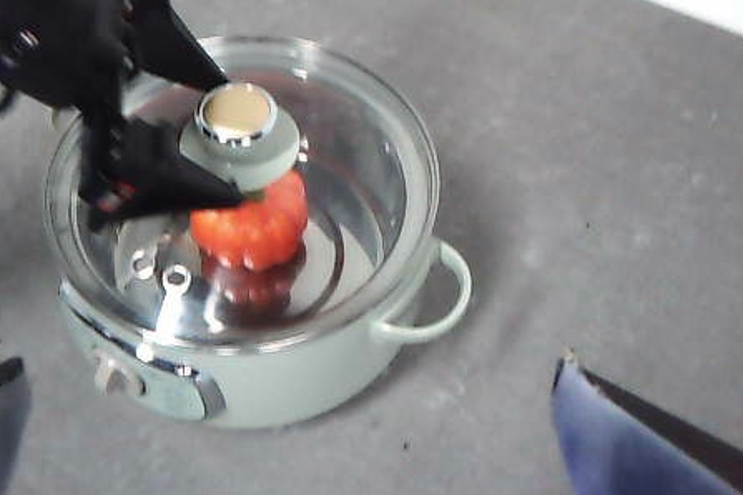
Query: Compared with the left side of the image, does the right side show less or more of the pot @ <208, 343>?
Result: less
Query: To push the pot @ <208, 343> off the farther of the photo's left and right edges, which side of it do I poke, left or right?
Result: left
